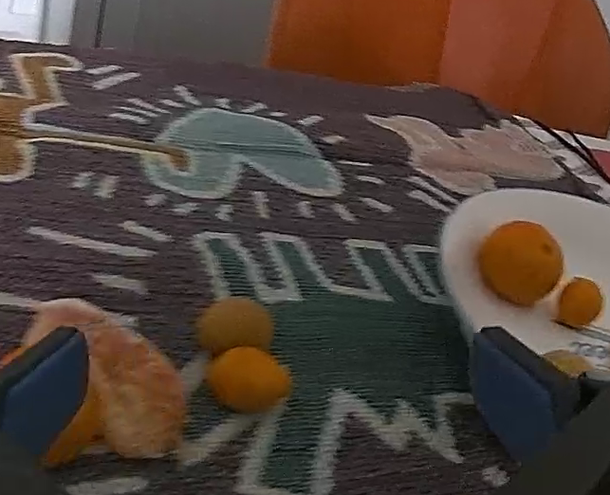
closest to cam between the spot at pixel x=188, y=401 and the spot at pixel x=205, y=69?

The closer one is the spot at pixel x=188, y=401.

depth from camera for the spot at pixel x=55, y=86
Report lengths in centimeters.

Depth: 42.7 cm.

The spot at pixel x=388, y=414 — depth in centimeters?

26.4 cm.

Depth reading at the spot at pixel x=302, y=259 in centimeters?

Close to 33.9 cm.

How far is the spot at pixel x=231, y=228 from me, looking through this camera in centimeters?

Roughly 34.5 cm.

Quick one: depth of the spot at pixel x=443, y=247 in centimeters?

31.0 cm or so.

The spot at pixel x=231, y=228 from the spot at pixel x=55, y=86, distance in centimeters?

Best guess: 17.5 cm.

